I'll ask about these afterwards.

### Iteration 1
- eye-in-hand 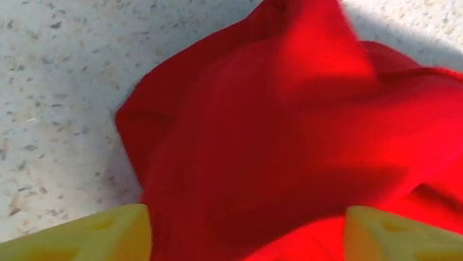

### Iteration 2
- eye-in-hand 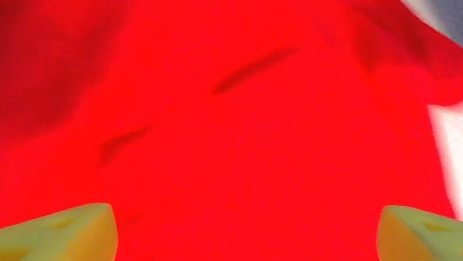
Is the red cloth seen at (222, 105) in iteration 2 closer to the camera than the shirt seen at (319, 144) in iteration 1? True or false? False
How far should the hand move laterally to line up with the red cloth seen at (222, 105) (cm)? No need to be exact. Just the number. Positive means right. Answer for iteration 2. -2
